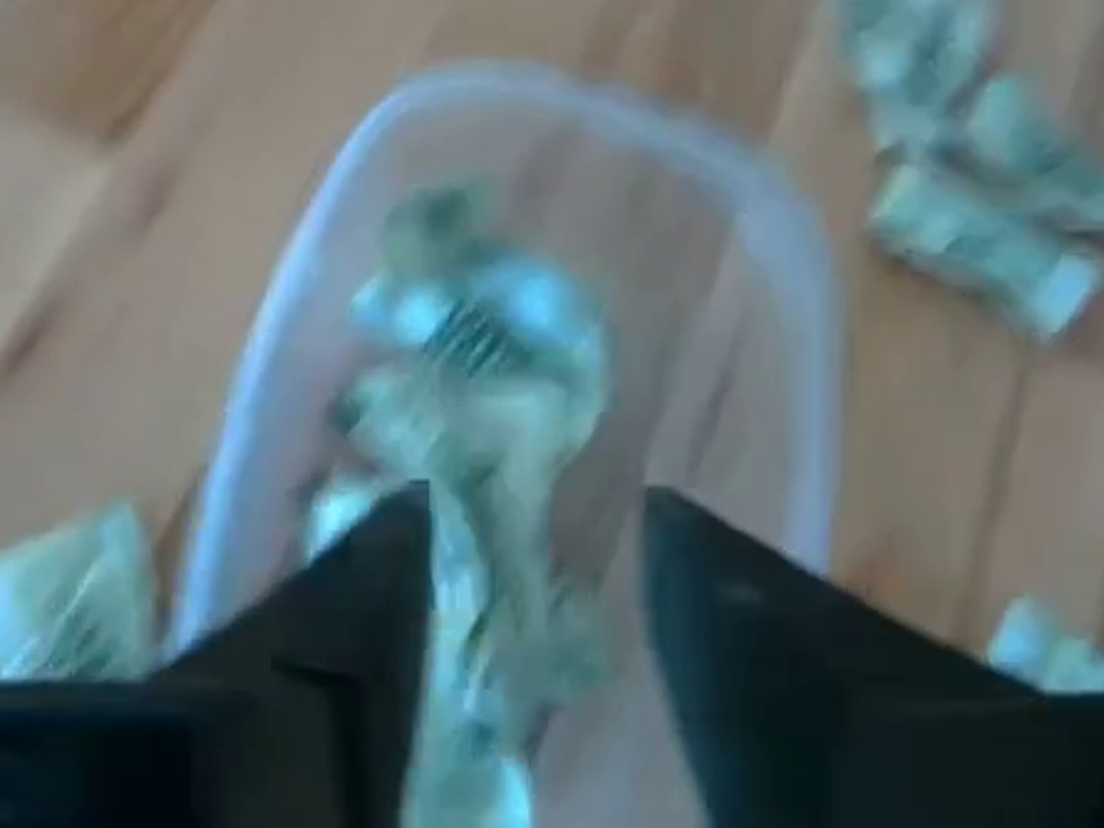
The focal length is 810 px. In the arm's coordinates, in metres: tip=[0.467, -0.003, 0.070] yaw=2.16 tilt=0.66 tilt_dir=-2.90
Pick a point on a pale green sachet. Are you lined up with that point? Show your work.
Pale green sachet: at (475, 655)
Spot straight below the gripper: (456, 554)
Gap right in the image ≈ 0.003 m
Gap up in the image ≈ -0.019 m
Image right, in the arm's axes = (cos(yaw), sin(yaw)) = (cos(2.16), sin(2.16)) = (-0.556, 0.831)
Image up, in the arm's axes = (-sin(yaw), cos(yaw)) = (-0.831, -0.556)
Move = gap right × image right + gap up × image up = 0.003 × (-0.556, 0.831) + (-0.019) × (-0.831, -0.556) = (0.014, 0.013) m
Target = tip + move = (0.467, -0.003) + (0.014, 0.013) = (0.481, 0.010) m
Length of the move = √(0.014² + 0.013²) = 0.019 m
Lined up (within 0.02 m)? 0.019 < 0.02, so yes
